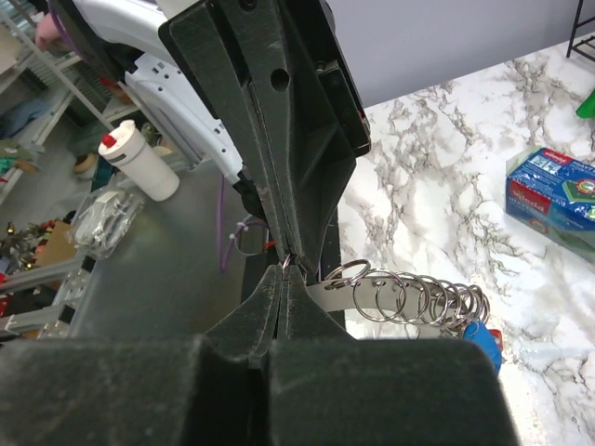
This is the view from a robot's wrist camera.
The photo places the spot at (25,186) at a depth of 224.7 centimetres.
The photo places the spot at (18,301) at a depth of 81.4 centimetres.
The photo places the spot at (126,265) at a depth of 73.5 centimetres.
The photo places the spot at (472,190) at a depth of 52.5 centimetres.
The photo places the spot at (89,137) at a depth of 258.4 centimetres.
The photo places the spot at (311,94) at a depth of 17.5 centimetres.
